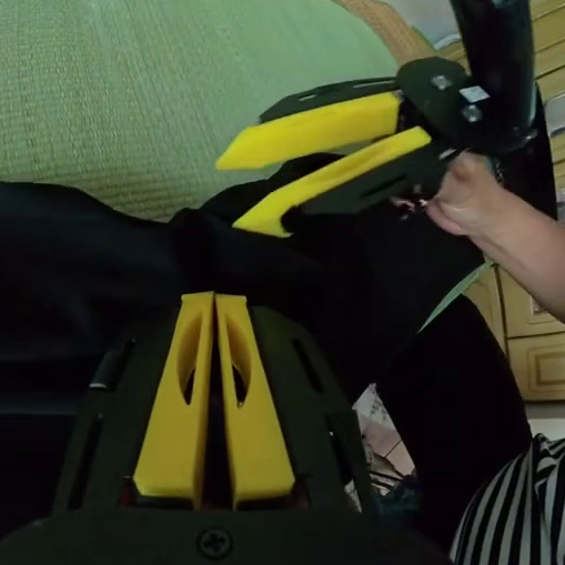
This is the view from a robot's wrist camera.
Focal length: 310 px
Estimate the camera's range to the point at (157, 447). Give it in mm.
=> 62 millimeters.
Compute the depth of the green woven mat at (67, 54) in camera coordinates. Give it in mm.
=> 189 millimeters.
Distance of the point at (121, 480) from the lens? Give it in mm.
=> 53 millimeters.
